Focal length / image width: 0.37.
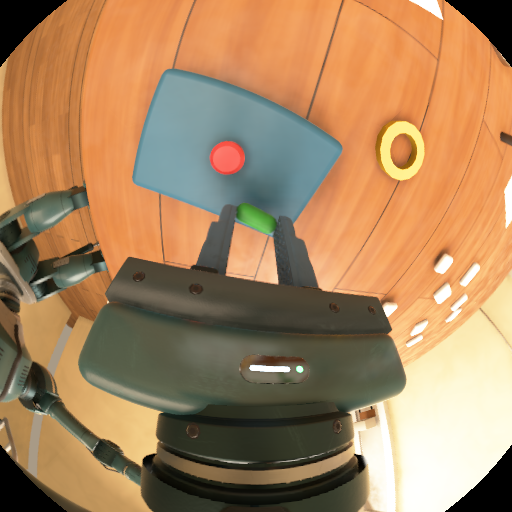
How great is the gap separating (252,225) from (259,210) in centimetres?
1.3

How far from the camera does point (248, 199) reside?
156mm

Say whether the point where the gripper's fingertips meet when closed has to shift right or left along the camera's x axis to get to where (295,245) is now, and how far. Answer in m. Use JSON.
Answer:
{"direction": "right", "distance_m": 0.024}

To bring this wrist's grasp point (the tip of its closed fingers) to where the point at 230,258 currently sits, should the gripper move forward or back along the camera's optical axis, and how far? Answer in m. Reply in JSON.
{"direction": "forward", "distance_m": 0.093}

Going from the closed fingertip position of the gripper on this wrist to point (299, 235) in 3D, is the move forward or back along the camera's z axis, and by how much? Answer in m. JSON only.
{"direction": "forward", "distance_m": 0.071}

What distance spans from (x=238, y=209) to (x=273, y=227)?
30 mm

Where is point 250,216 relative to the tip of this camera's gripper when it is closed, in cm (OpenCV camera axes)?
(-0.4, -0.2, -1.0)

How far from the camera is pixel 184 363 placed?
4.0 centimetres

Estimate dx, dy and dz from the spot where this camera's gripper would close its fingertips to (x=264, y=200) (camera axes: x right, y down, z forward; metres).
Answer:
(0.007, -0.019, 0.006)

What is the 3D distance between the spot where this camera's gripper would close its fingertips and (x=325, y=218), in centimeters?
9.8

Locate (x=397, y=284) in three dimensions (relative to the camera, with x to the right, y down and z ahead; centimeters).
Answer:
(26.5, 5.3, 28.9)

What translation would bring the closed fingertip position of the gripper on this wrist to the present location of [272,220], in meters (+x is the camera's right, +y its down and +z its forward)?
(0.013, 0.000, -0.005)

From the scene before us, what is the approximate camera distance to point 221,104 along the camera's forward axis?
105 millimetres

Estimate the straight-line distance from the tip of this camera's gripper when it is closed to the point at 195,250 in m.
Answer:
0.116

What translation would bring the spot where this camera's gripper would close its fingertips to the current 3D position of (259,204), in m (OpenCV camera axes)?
(0.003, -0.016, 0.009)

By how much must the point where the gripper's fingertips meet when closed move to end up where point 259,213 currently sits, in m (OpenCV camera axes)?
(0.003, -0.004, -0.008)

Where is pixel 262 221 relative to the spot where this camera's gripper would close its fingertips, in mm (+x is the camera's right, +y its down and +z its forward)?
(5, 2, -7)

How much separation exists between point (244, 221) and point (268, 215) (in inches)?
0.76

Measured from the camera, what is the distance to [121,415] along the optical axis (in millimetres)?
1204

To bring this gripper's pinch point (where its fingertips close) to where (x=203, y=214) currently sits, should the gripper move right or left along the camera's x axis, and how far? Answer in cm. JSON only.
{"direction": "left", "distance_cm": 5.8}
